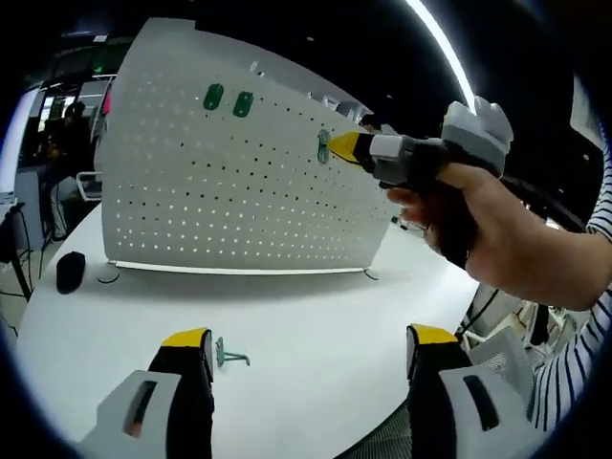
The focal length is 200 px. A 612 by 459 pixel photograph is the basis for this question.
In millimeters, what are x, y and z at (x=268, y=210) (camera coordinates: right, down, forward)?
(-74, -46, 376)

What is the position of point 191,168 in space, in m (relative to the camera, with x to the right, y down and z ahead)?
(-0.184, -0.106, 0.271)

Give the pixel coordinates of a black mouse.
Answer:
[70,271]

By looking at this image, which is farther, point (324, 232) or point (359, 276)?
point (359, 276)

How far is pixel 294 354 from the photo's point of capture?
261 millimetres

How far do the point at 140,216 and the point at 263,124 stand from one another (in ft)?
0.856

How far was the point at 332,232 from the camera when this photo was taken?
0.485 m

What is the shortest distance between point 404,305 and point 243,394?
47.0 cm

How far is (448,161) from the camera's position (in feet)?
0.406

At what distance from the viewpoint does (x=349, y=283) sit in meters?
0.522

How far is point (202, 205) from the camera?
1.007 ft

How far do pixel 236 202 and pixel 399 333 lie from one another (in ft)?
1.386

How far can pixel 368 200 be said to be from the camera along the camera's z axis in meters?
0.500

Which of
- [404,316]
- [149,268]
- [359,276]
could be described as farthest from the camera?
[359,276]

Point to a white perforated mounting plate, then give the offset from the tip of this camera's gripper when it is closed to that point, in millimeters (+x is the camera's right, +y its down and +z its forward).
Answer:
[239, 181], offset (-113, -143, 198)

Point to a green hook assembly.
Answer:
(323, 146)

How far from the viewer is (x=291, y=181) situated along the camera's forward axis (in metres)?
0.372

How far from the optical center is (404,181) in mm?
159

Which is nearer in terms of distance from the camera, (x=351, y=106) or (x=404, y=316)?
(x=404, y=316)

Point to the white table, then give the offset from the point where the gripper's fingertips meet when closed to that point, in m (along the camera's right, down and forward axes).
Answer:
(315, 316), offset (0.017, 0.101, 0.236)

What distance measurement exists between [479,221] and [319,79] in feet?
11.174
